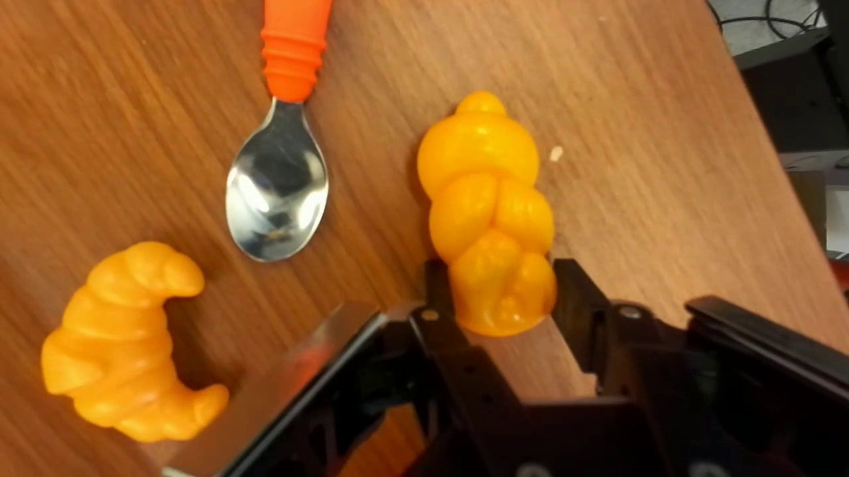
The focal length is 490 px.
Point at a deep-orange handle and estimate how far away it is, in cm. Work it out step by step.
Position in the image: (302, 37)
Edges: (265, 46), (321, 52)
Span in pixels = √((321 − 265)² + (52 − 46)²) = 56 px
Actual span ≈ 1.7 cm
Distance from the camera = focal length × actual span / span in pixels = 490 × 1.7 / 56 = 14.9 cm
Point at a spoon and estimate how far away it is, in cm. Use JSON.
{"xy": [275, 201], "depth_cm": 15.7}
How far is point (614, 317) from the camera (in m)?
0.126
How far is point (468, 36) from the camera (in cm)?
16.8
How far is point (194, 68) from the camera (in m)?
0.160
